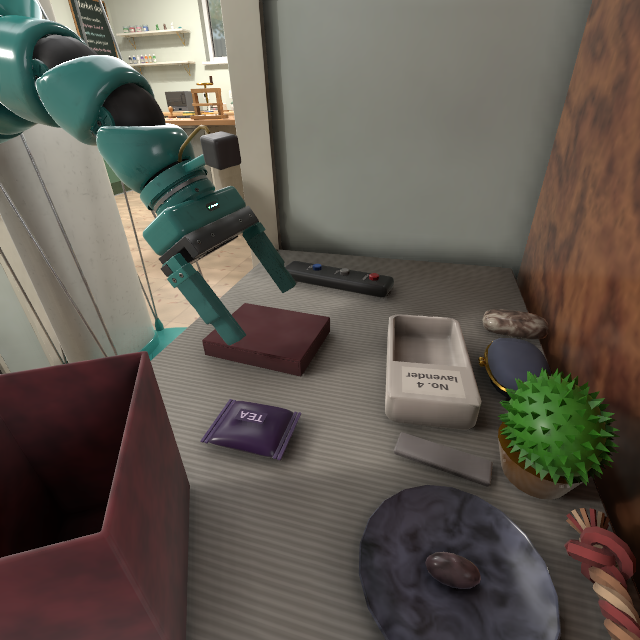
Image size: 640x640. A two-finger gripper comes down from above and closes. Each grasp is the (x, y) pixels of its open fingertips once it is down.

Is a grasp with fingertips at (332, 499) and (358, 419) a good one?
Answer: No

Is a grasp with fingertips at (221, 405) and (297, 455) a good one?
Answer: Yes

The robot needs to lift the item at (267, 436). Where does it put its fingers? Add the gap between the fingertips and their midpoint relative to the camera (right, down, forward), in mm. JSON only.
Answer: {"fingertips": [[211, 415], [300, 447]], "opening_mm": 86, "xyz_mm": [-55, 91, 307]}

